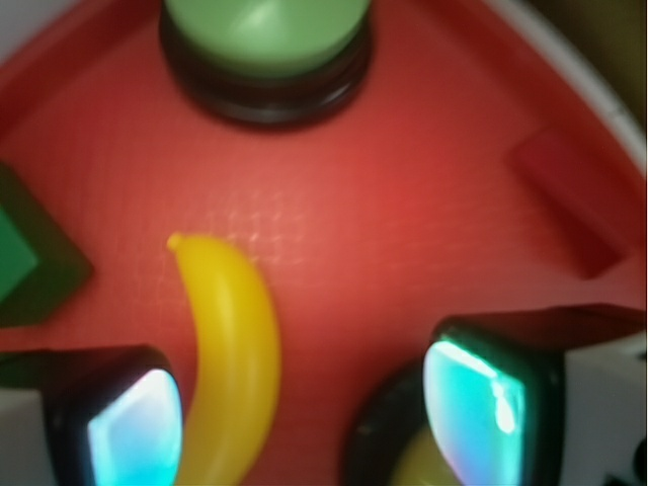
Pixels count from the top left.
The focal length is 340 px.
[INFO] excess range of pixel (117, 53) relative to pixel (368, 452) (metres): 0.03
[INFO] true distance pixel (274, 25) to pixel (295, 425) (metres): 0.14
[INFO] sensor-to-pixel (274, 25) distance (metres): 0.11
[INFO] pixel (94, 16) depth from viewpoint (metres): 0.13
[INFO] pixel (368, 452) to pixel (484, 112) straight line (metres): 0.15
